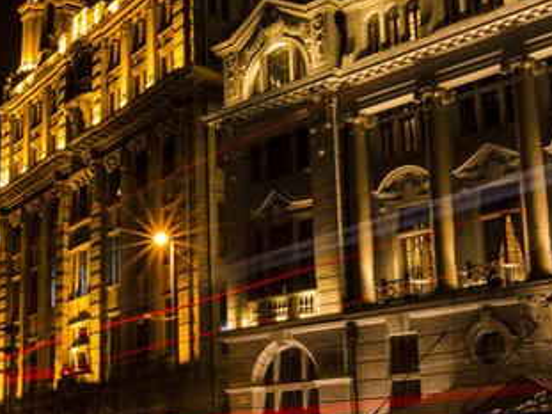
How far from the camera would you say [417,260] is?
3290 cm

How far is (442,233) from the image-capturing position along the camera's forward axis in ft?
104

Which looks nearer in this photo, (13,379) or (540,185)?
(540,185)

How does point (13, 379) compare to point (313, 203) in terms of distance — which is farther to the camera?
point (13, 379)

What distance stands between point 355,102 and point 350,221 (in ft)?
15.3

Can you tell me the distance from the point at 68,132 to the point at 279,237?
76.1 feet

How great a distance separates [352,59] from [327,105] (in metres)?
2.05

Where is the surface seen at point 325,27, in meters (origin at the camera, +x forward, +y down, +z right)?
(36.70, -7.09, 1.91)

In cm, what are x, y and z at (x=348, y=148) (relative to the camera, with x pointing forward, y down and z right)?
(3563, -225, 275)

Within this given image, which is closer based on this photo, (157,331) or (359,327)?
(359,327)

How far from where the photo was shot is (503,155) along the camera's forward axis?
31.5 m

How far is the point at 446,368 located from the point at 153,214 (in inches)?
801

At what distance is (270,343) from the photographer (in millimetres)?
35531

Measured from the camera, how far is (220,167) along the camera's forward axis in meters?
44.5

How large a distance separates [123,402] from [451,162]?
69.2ft

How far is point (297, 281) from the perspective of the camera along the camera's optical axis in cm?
3584

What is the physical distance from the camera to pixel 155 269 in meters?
44.9

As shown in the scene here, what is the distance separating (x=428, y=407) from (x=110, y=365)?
2201 cm

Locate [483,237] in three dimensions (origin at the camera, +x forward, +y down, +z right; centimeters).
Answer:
(3149, 103, 689)

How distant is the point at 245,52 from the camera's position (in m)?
39.6

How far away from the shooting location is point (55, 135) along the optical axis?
188ft

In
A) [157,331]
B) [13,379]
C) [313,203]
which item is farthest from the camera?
[13,379]

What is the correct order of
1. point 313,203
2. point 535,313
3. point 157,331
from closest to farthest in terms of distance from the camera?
point 535,313 < point 313,203 < point 157,331
